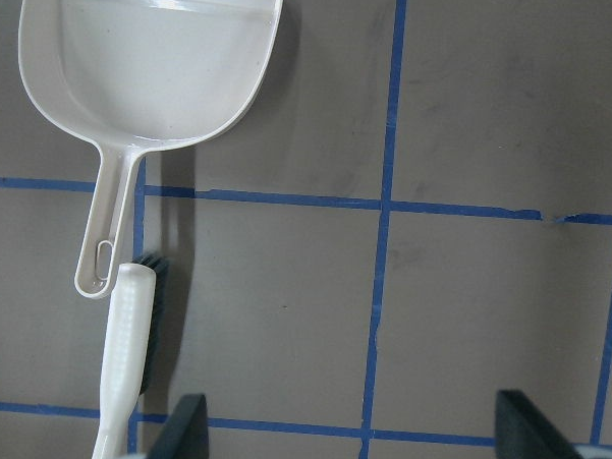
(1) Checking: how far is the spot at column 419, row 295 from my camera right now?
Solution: ~18.5 in
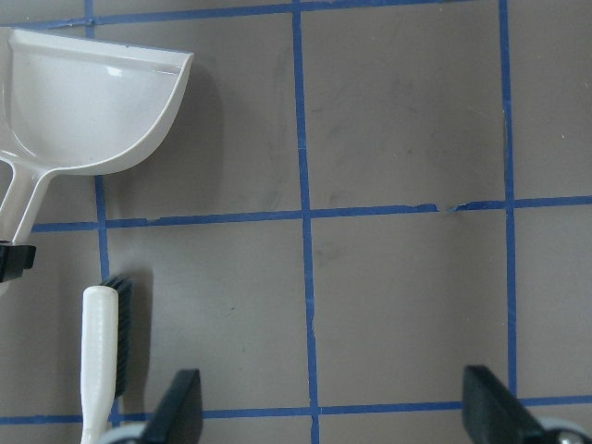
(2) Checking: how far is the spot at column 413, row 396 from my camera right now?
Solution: ~20.1 in
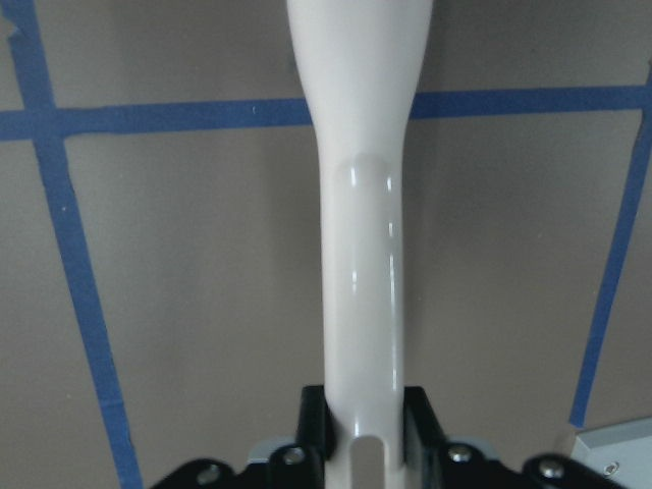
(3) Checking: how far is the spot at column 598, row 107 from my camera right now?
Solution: ~7.9 in
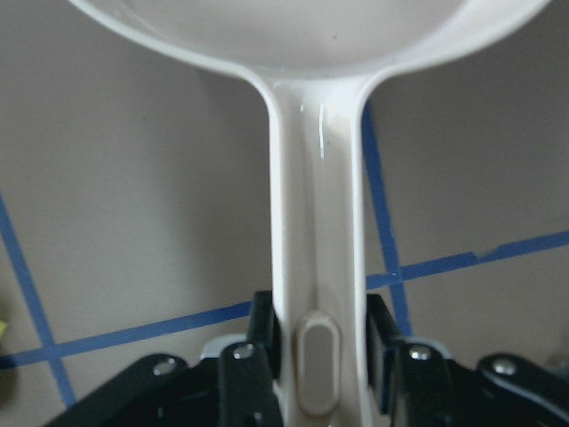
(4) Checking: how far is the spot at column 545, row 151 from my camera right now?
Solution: ~10.9 in
